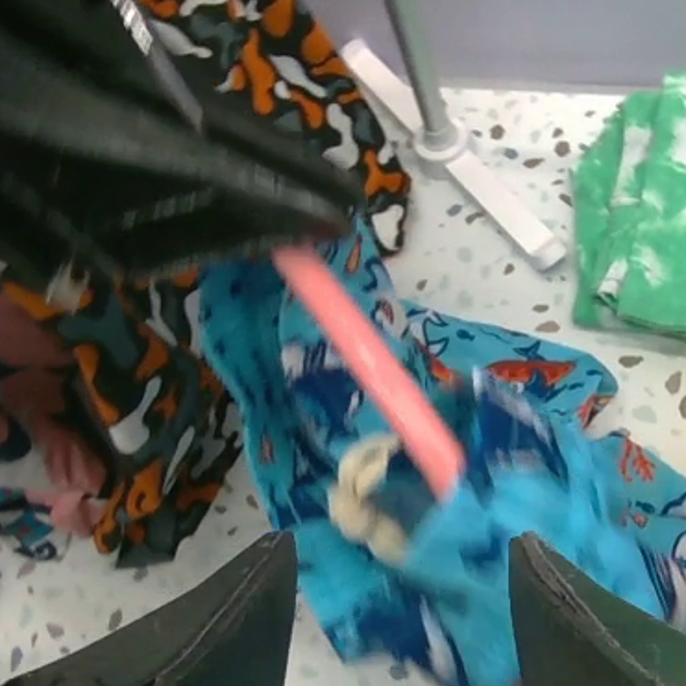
Q1. To look directly at the turquoise shorts at pixel (575, 535), should a person facing the camera head-on turn right or left?
A1. left

Q2. To push the turquoise shorts at pixel (575, 535) off the farther of the photo's left and right edges, which side of it do I poke, right or left?
A2. right

